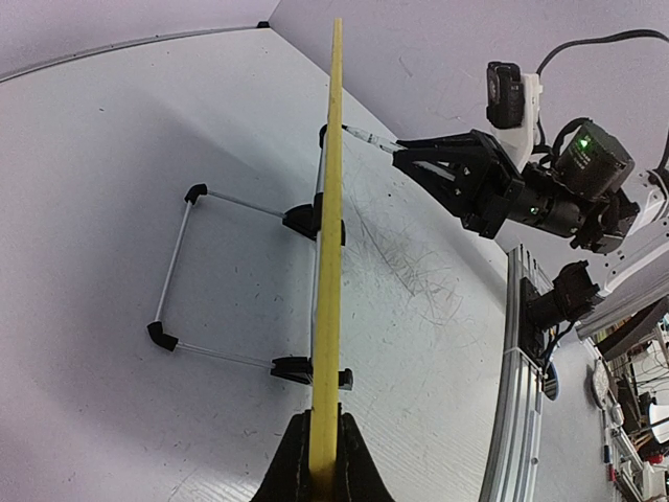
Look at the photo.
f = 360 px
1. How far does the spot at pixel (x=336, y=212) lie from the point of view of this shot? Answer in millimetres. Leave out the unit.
112
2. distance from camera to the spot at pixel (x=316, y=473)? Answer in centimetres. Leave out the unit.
6.7
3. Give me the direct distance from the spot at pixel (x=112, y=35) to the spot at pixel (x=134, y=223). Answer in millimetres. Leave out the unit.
326
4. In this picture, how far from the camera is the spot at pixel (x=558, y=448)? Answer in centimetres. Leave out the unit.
43.8
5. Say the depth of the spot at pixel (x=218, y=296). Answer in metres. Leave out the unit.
0.287
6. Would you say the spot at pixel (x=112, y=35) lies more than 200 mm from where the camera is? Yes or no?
Yes
